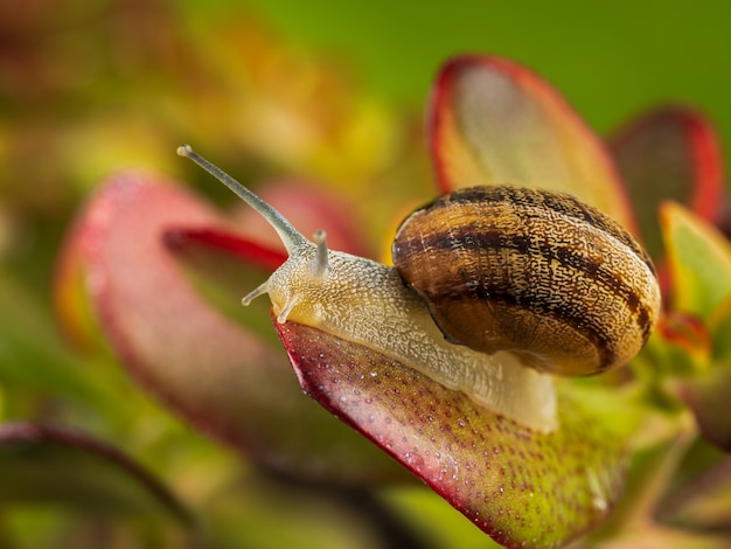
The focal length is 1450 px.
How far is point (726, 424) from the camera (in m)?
0.092
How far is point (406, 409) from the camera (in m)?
0.084
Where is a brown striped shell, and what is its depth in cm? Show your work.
Position in the image: (530, 278)
Endpoints: (397, 234), (656, 318)
Apparent span = √((656 − 397)² + (318 − 234)²) = 272 px
Actual span ≈ 1.7 cm
Depth = focal length × actual span / apparent span = 1450 × 1.7 / 272 = 9.1 cm
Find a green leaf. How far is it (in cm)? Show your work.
Position in the image: (517, 134)
Endpoints: (433, 92), (629, 207)
Apparent span = √((629 − 433)² + (207 − 92)²) = 227 px
Actual span ≈ 1.6 cm
Depth = focal length × actual span / apparent span = 1450 × 1.6 / 227 = 10.2 cm
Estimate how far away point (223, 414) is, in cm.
9.9
